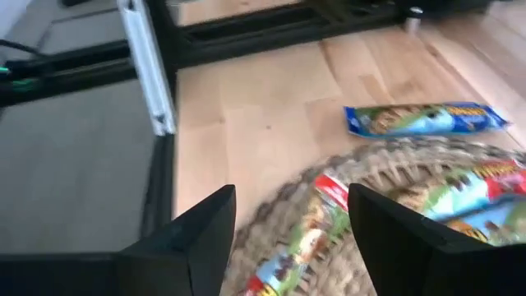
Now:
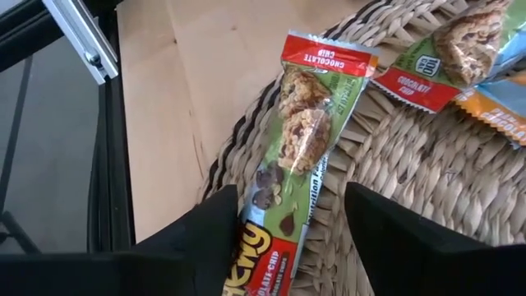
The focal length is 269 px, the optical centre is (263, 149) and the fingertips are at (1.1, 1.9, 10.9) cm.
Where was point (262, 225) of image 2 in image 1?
[275, 289]
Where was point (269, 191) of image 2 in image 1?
[284, 272]
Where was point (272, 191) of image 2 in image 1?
[286, 272]
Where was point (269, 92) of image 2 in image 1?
[286, 189]
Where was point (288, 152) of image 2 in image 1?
[302, 253]
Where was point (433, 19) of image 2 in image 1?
[397, 175]
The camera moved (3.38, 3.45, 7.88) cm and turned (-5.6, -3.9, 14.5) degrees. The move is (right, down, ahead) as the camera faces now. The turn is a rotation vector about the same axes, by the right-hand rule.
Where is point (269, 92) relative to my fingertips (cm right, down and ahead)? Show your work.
Same point in image 1: (286, 189)
Lens distortion: small
With the camera's turn undone = (286, 189) rotated by (5.6, 3.9, -14.5) degrees = (310, 154)
Parallax in y = 154 - 92 = 62 px
Pixels from centre = 154 - 149 = 5 px
Depth = (focal length * move down - pixels from centre * move ahead) / parallax = (269 * 3.45 - 5 * 7.88) / 62 = (928.05 - 39.4) / 62 = 888.65 / 62 = 14.3 cm
Right of the camera = (x - centre x) * depth / focal length = (269 - 263) * 14.3 / 269 = 0.3 cm
Down from the camera = (y - centre y) * depth / focal length = (92 - 149) * 14.3 / 269 = -3.0 cm
Offset = (right, down, depth) - fingertips = (0.3, -3.0, 14.3) - (1.1, 1.9, 10.9) = (-0.8, -4.9, 3.4) cm
Would closing now pinch that exact spot? no
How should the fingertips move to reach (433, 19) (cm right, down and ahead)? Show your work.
Same point in image 1: (397, 175)
Lens distortion: small
With the camera's turn undone = (397, 175) rotated by (5.6, 3.9, -14.5) degrees = (420, 111)
Parallax in y = 111 - 19 = 92 px
Pixels from centre = 111 - 149 = -38 px
Depth = (focal length * move down - pixels from centre * move ahead) / parallax = (269 * 3.45 - (-38) * 7.88) / 92 = (928.05 - (-299.44)) / 92 = 1227.49 / 92 = 13.3 cm
Right of the camera ~ 8.5 cm
Down from the camera ~ -6.6 cm
Offset = (right, down, depth) - fingertips = (8.5, -6.6, 13.3) - (1.1, 1.9, 10.9) = (7.4, -8.5, 2.4) cm
Would closing now pinch that exact spot? no
